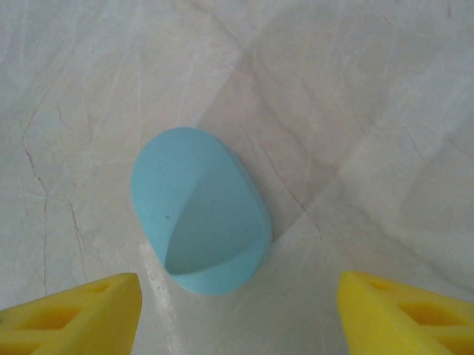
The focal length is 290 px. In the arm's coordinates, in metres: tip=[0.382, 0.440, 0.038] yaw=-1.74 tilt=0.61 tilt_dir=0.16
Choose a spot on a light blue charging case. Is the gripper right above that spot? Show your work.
Light blue charging case: pixel (203, 214)
Where the gripper would land: (238, 288)
Error right in the image ≈ -0.010 m
Error up in the image ≈ 0.024 m
Image right, in the arm's axes = (cos(yaw), sin(yaw)) = (cos(-1.74), sin(-1.74)) = (-0.168, -0.986)
Image up, in the arm's axes = (-sin(yaw), cos(yaw)) = (0.986, -0.168)
Move = error right × image right + error up × image up = -0.010 × (-0.168, -0.986) + 0.024 × (0.986, -0.168) = (0.025, 0.006) m
Goal = tip + move = (0.382, 0.440) + (0.025, 0.006) = (0.407, 0.446) m
Distance to move = √(0.025² + 0.006²) = 0.026 m
Lined up (within 0.02 m)? 0.026 ≥ 0.02, so no
